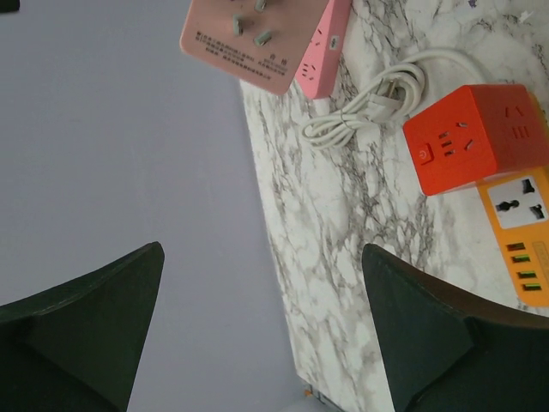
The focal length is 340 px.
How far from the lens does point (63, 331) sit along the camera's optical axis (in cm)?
8.0

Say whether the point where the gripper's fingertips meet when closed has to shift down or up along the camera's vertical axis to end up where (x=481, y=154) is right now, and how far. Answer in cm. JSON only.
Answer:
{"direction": "up", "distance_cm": 5.3}

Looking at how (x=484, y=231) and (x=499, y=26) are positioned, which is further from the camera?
(x=484, y=231)

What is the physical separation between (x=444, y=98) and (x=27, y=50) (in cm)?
66.3

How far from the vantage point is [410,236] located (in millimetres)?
383

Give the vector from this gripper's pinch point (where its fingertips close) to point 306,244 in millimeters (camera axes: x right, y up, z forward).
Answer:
(58, -41, 443)

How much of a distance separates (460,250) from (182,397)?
57.8 centimetres

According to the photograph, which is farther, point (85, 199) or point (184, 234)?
point (184, 234)

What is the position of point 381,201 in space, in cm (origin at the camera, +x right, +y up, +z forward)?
(12.8, 1.1, 41.4)

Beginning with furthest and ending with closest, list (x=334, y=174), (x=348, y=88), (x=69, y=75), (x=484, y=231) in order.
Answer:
(x=69, y=75) > (x=334, y=174) > (x=348, y=88) > (x=484, y=231)

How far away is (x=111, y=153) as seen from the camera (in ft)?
2.004

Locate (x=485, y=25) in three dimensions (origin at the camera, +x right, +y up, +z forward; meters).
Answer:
(0.170, 0.152, 0.273)

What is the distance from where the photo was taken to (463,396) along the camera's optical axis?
0.072 m

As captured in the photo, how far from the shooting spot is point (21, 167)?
548 millimetres

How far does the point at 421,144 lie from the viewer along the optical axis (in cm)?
24.3

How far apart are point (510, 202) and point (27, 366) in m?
0.295

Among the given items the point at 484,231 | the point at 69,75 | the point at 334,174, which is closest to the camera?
the point at 484,231

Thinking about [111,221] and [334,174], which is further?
[111,221]

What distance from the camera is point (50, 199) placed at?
56.4 cm

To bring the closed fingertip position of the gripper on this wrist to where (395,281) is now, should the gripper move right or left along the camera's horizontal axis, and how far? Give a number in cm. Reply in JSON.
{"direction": "right", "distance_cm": 4.5}

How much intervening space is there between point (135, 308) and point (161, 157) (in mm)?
576

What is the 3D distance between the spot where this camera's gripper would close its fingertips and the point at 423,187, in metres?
0.155

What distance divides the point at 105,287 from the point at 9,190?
0.586 metres

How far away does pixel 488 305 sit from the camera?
0.273 ft

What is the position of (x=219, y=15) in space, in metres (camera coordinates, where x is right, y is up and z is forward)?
(-0.028, 0.093, 0.159)

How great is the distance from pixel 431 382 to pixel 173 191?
2.060 ft

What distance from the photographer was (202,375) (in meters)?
0.663
